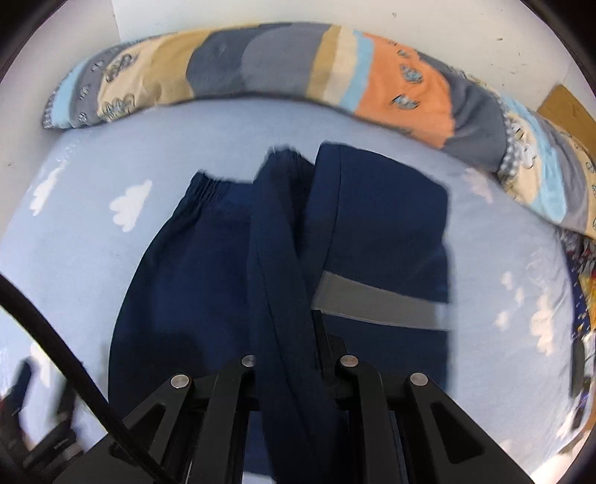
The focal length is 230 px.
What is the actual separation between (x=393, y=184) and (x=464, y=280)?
155 mm

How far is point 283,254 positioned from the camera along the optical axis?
12.5 centimetres

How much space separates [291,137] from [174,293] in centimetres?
26.4

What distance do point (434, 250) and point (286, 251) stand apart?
0.196 metres

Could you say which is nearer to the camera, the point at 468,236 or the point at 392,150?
the point at 468,236

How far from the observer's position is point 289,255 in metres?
0.125

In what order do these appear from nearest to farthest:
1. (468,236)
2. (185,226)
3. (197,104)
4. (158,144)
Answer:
1. (185,226)
2. (468,236)
3. (158,144)
4. (197,104)

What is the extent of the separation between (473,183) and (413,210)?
9.20 inches

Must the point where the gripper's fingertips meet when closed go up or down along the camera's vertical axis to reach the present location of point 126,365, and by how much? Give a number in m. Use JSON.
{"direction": "down", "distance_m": 0.053}

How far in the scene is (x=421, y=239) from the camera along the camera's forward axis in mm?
225

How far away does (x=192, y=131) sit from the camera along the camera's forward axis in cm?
31.3

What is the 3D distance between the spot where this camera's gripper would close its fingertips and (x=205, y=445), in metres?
0.094

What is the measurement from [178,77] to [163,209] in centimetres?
27.7

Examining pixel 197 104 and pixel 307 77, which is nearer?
pixel 307 77

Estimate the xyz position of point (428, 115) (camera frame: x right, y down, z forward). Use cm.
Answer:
(22.0, -23.2, 27.5)

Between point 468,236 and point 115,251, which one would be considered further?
point 468,236

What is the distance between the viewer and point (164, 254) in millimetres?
203

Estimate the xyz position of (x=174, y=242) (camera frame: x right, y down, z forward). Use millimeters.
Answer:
(-121, -14, 210)

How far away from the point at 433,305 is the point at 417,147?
274mm

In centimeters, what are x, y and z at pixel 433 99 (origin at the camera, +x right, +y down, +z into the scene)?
(23.6, -26.6, 26.4)

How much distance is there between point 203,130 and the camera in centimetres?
31.2

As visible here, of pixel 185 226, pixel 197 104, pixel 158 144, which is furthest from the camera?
pixel 197 104

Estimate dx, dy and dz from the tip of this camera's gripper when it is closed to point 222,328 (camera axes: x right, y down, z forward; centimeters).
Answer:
(-6.3, 2.5, 5.7)

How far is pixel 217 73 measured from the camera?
0.918ft

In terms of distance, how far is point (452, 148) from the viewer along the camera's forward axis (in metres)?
0.301

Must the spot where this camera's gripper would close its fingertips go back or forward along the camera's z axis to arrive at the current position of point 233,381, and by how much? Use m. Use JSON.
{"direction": "back", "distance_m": 0.060}

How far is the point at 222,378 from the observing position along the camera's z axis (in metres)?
0.070
